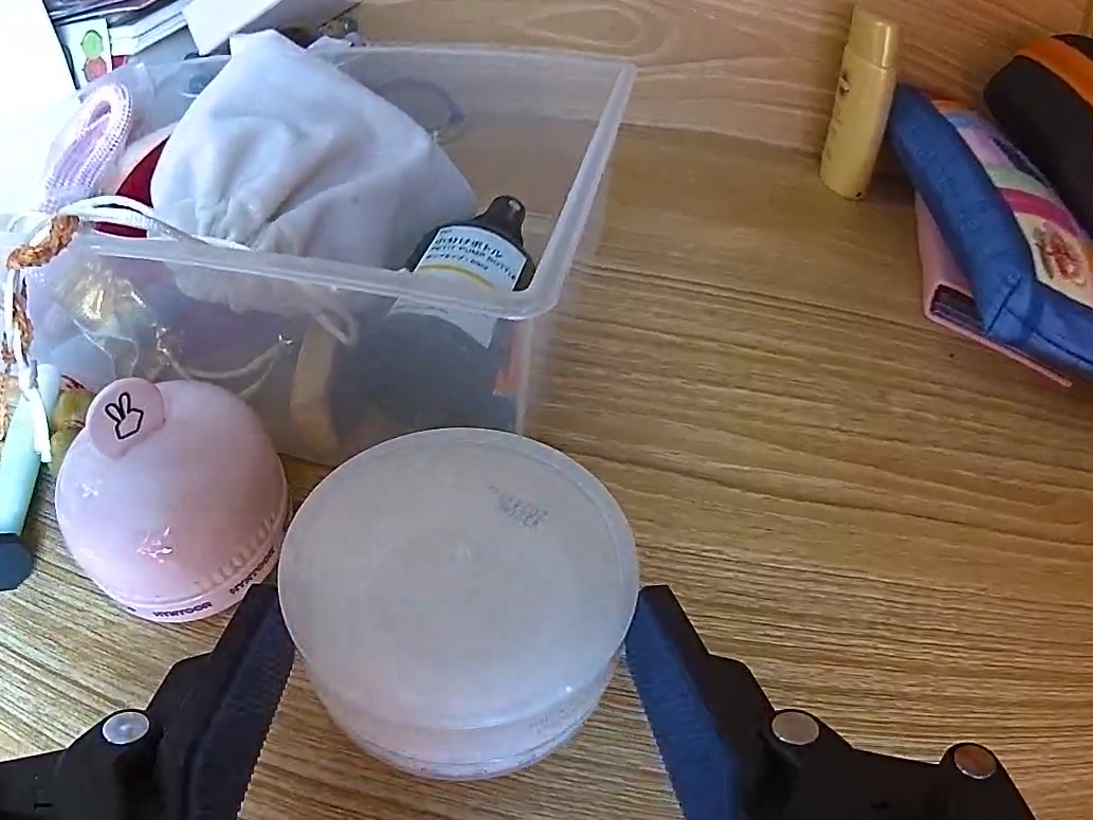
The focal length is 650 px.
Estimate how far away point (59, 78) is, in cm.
26.1
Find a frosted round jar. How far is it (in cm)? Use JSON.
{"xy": [466, 579], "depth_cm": 10.7}
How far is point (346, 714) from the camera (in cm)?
10.1
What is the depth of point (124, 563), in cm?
13.4
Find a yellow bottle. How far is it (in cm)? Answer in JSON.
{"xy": [859, 102], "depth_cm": 24.3}
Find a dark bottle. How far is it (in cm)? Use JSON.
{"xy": [466, 262], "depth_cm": 17.6}
